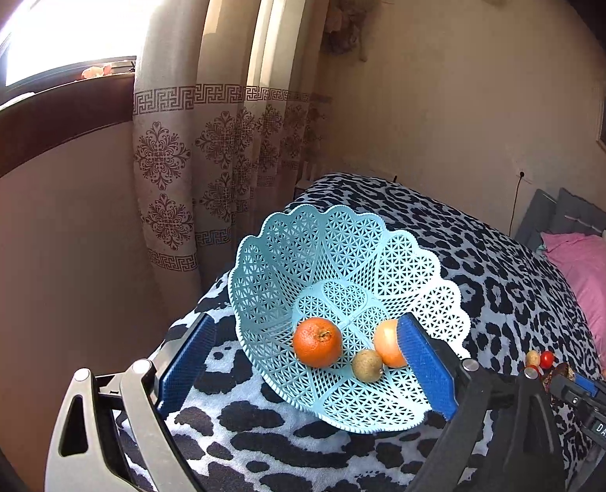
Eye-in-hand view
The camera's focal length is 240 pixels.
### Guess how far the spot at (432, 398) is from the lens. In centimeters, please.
around 6.9 cm

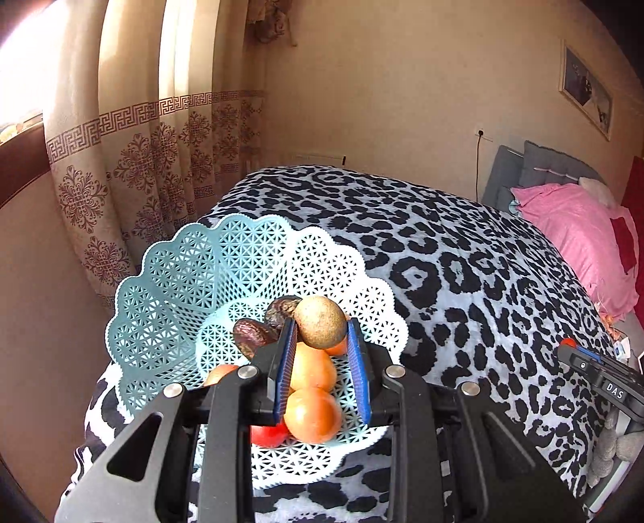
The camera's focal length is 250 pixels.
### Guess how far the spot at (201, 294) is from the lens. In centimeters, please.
around 20.8 cm

